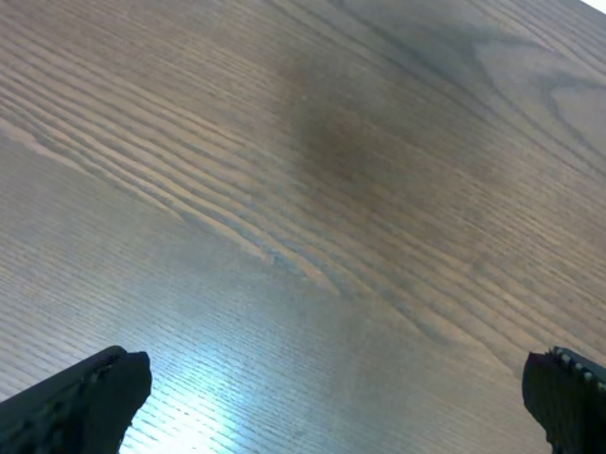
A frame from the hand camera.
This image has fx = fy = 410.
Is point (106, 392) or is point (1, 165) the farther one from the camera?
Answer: point (1, 165)
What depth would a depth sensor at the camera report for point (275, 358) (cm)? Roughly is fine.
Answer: roughly 32 cm
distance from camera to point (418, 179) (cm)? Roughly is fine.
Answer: roughly 34 cm
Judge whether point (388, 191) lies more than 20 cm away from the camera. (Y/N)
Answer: Y
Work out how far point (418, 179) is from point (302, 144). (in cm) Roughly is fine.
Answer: roughly 10 cm
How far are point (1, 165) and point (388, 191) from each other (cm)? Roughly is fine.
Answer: roughly 30 cm
